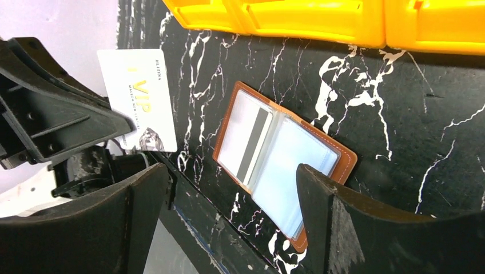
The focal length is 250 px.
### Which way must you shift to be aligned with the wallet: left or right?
right

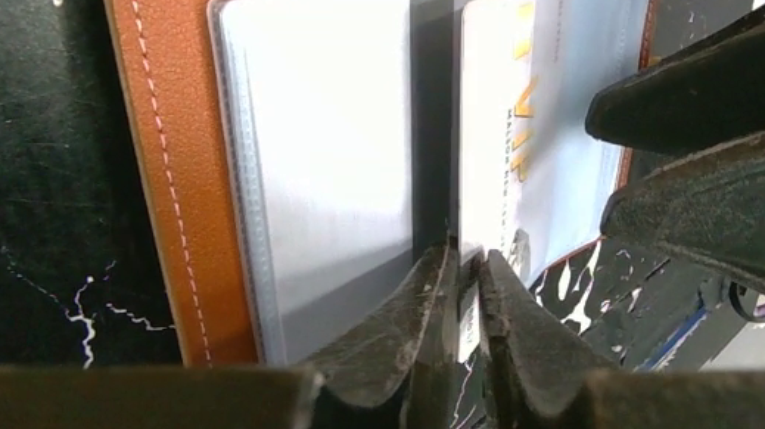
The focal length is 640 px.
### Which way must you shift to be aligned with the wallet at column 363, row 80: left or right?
left

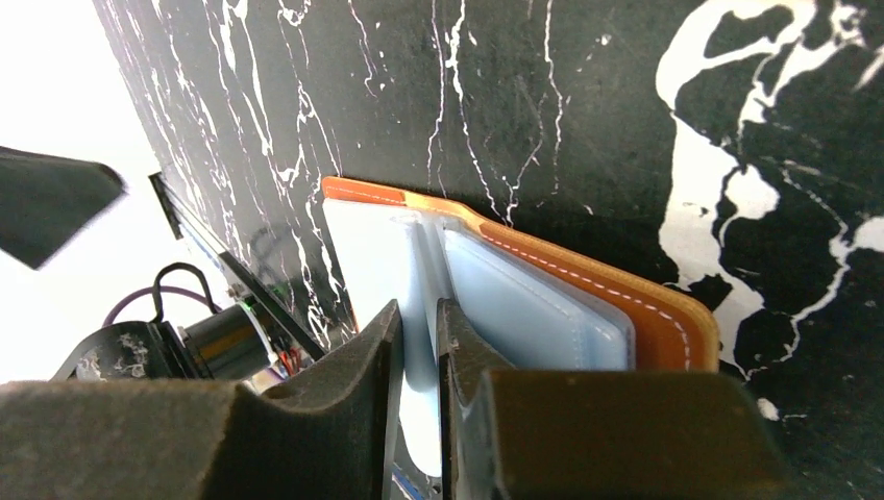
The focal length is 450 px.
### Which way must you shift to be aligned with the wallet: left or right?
right

